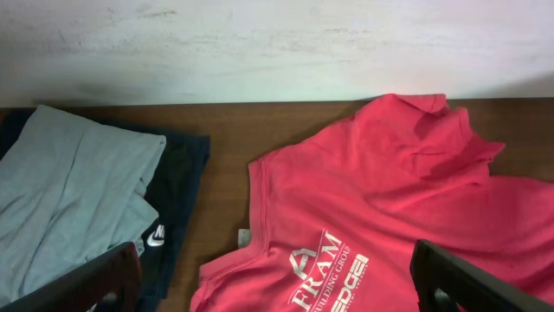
Current distance from fingertips to the shirt seen at <383, 183>? Tell me briefly. 33.7 centimeters.
Is the dark garment seen at <171, 190> still farther away than 14 centimeters along the line the tool tip is pointing? True or false? True.
Advance the TCP 38 centimeters along its approach direction: would it remain short of the logo seen at <154, 241>? True or false? False.
How far must I push the gripper forward so the fingertips line up with the grey garment seen at <78, 165>? Tell me briefly. The grey garment seen at <78, 165>: 19.6 centimeters.
